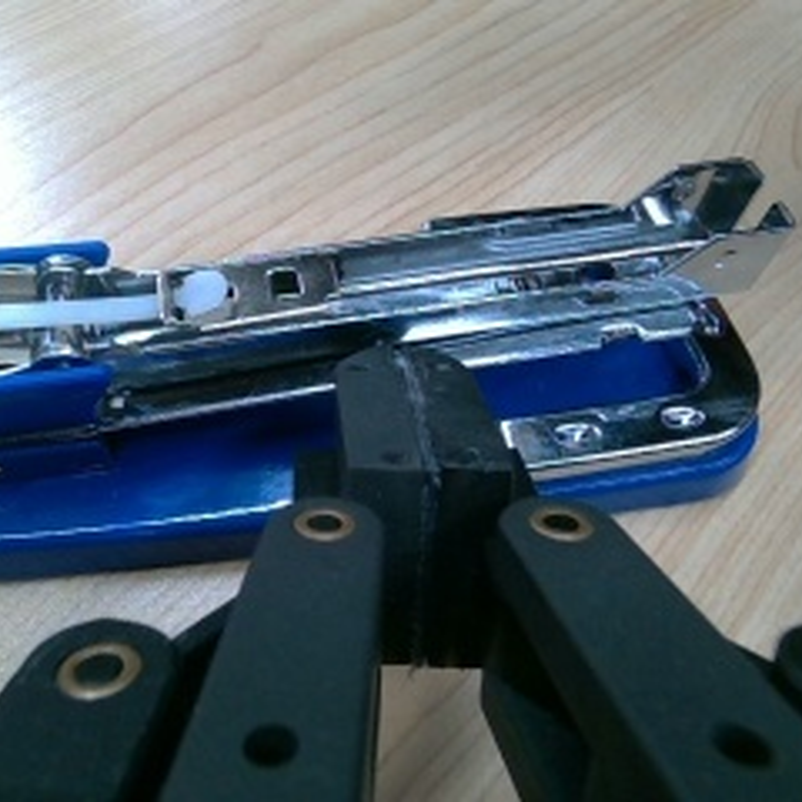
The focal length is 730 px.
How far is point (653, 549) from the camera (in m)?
0.12
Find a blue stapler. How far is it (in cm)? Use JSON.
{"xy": [115, 392], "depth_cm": 10.2}
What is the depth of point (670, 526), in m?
0.12
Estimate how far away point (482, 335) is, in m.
0.11
